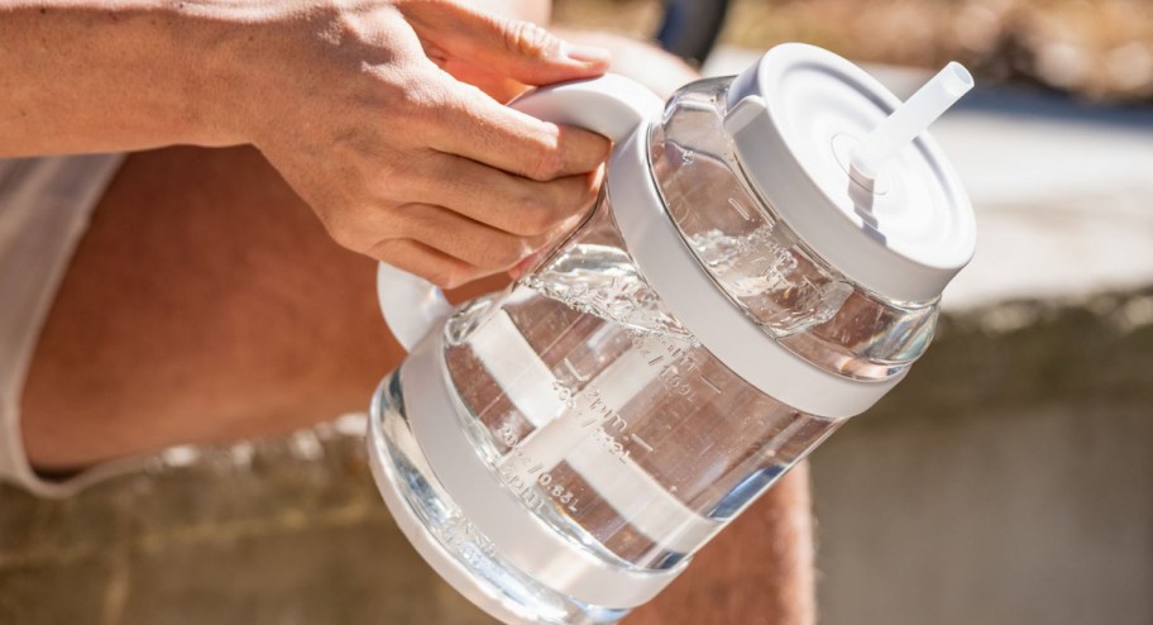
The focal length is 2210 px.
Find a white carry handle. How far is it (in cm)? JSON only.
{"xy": [544, 104], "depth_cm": 81.3}
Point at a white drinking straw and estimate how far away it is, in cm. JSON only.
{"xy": [910, 119], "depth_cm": 76.3}
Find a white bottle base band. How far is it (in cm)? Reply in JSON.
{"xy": [503, 502], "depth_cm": 81.2}
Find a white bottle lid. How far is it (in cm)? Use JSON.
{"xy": [821, 180], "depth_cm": 74.3}
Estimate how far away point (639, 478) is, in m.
0.819
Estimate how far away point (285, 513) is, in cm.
121.1
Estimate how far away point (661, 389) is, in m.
0.805
